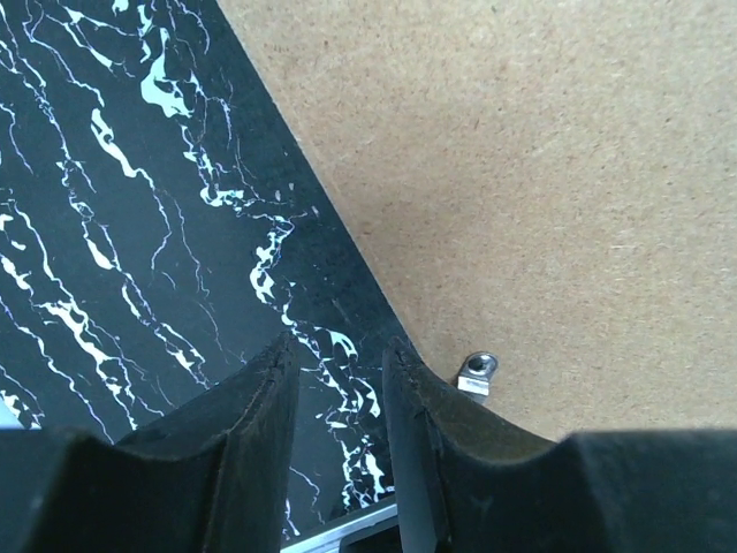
(1) From the camera's point of view, which is nearer: point x=271, y=463 or point x=147, y=195?
Solution: point x=271, y=463
(2) How far does point x=124, y=322 lie from the point of view of this shot, in cm? Leave out the unit.
Solution: 37.7
(3) Are the camera and point x=700, y=479 separated by more than 1.9 centimetres? Write 1 for yes and 0 for no.
Solution: 1
(4) Estimate the camera's range to point x=105, y=104. Report lengths in cm. Leave out the unit.
Solution: 33.8
(5) Can you estimate how far point x=700, y=479 is from point x=271, y=463, in cm? Leave out the unit.
Solution: 7.8
(6) Tell me how far into the scene point x=363, y=358 sits, measured from the camera. Report lengths in cm. Leave out the unit.
Solution: 37.9
(7) At what distance from the camera does point x=36, y=242 appear, in cm? Leave out the unit.
Solution: 36.4
(8) Could you work out the distance between point x=147, y=195 and point x=363, y=358, in cm? Leave out the unit.
Solution: 19.9
